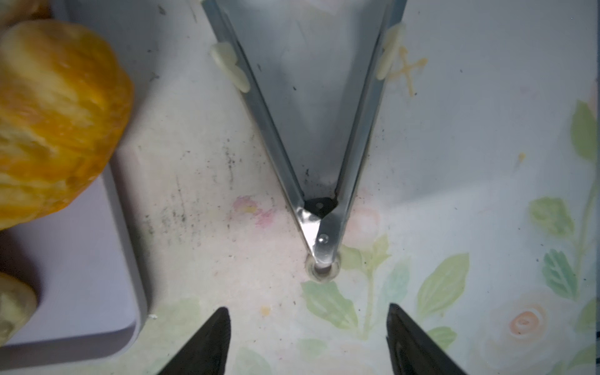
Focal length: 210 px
Operator: Not the pixel distance, the real one: how far is the surface at x=187, y=282 from the surface at x=171, y=247?
[a] 2.5 centimeters
[b] 1.2 centimeters
Robot: [a]
Operator: Find the distance between the surface at x=191, y=356 and the camera.
[a] 14.9 centimeters
[b] 10.0 centimeters
[c] 6.8 centimeters
Robot: [c]
Operator: Which is the more faraway one, the surface at x=74, y=71 or the surface at x=355, y=256?
[a] the surface at x=74, y=71
[b] the surface at x=355, y=256
Robot: [b]
Operator: I need to know if the surface at x=187, y=282 is closer than 30 centimeters to the camera.
[a] No
[b] Yes
Robot: [b]
Operator: How far is the surface at x=191, y=356 from the surface at x=355, y=256?
[a] 23.6 centimeters
[b] 10.8 centimeters
Robot: [b]
Operator: depth of the surface at x=255, y=139
[a] 12.9 centimeters
[b] 6.7 centimeters
Robot: [a]
Operator: What's the range from the camera to the surface at x=171, y=247?
[a] 14.0 centimeters
[b] 4.6 centimeters
[c] 2.6 centimeters
[d] 8.0 centimeters
Robot: [a]
